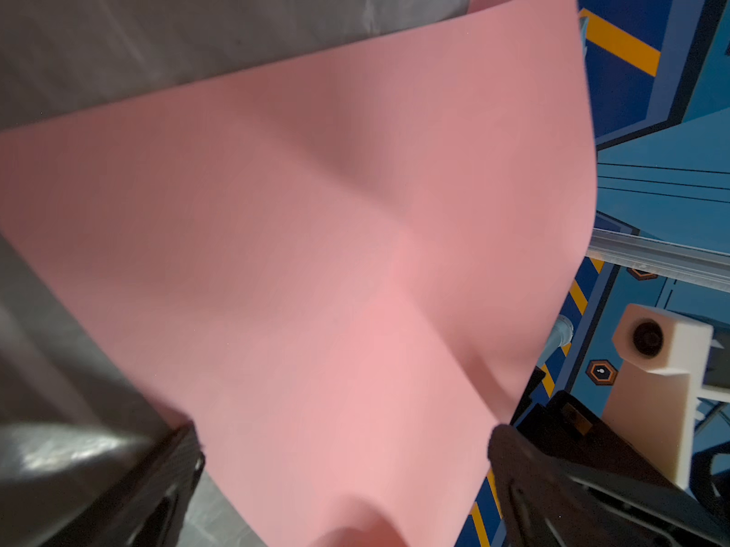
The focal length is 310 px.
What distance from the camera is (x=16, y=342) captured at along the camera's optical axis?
0.056m

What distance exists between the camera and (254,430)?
10.9 cm

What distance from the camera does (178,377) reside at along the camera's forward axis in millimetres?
84

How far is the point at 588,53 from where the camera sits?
272 mm

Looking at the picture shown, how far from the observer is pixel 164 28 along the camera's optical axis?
5.9 cm

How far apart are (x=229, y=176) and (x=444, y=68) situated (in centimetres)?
8.8

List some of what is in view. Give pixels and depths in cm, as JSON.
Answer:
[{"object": "buckled pink sheet", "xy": [320, 260], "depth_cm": 10.4}]

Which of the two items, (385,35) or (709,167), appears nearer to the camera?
(385,35)

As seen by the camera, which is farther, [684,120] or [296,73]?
[684,120]

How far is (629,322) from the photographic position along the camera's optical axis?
0.195 meters

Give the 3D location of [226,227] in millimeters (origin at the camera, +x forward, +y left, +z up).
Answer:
(81, 38, 12)

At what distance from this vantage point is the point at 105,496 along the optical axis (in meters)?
0.063

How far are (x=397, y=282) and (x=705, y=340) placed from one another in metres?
0.170

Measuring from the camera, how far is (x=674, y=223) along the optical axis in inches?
19.53

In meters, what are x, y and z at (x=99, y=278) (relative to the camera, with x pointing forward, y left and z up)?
(0.064, 0.058, -0.001)

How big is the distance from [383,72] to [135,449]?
0.129 m

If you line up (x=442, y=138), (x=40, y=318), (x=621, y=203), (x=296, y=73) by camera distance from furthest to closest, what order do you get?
1. (x=621, y=203)
2. (x=442, y=138)
3. (x=296, y=73)
4. (x=40, y=318)

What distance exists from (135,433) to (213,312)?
0.036 meters
